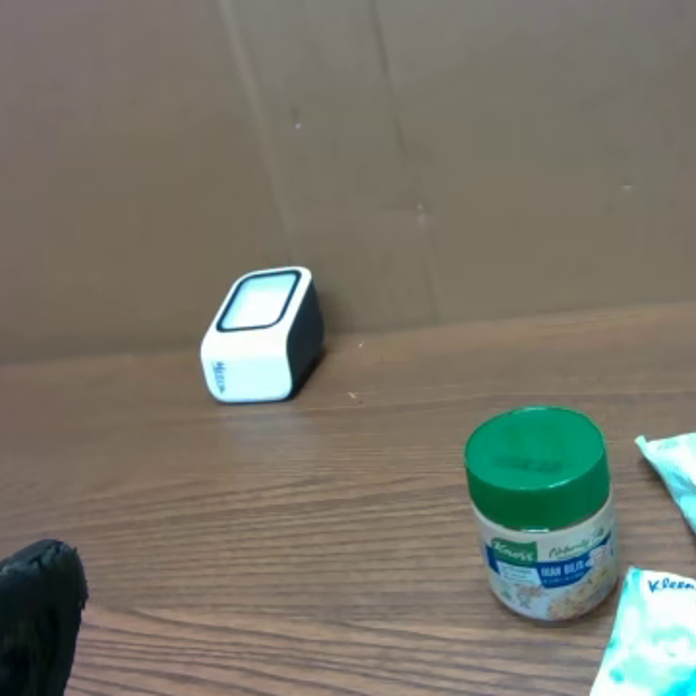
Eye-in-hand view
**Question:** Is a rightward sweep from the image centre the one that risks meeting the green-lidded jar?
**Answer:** yes

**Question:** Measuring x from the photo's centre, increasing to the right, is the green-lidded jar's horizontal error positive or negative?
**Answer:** positive

